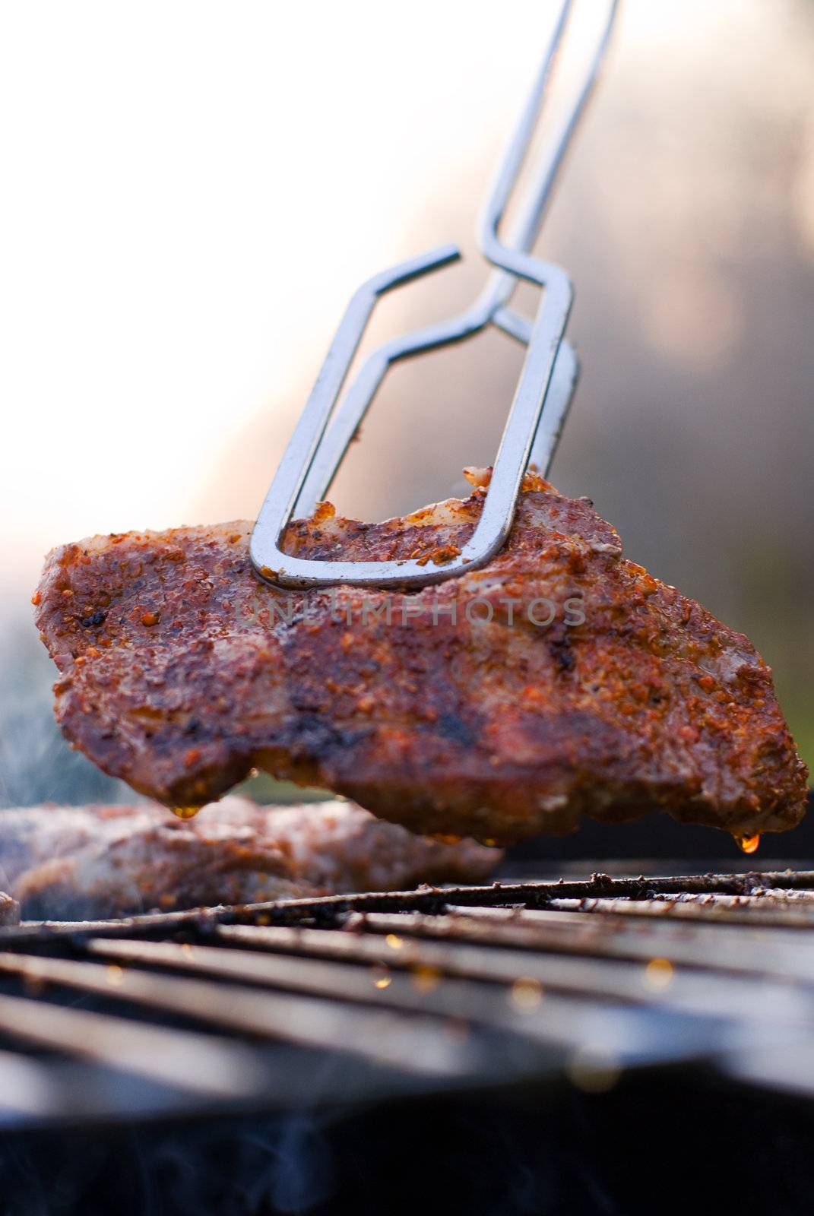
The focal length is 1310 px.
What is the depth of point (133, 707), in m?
0.283
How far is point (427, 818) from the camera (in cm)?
27.4
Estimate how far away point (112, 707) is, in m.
0.284
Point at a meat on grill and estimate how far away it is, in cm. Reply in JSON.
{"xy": [417, 678], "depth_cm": 28.5}
